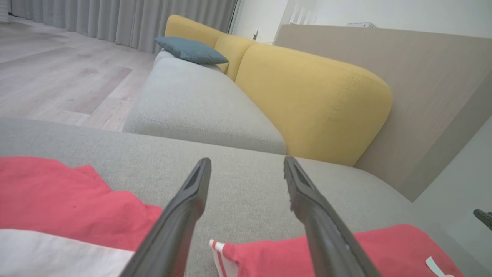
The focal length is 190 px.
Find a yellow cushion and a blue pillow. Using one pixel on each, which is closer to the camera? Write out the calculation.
Yellow cushion: pixel (323, 99), depth ≈ 67.0 cm
Blue pillow: pixel (190, 50), depth ≈ 146.5 cm
Depths: 67.0 < 146.5
Closer to the camera: yellow cushion
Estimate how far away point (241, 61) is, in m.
1.531
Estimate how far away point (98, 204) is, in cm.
19.0
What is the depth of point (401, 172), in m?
0.689
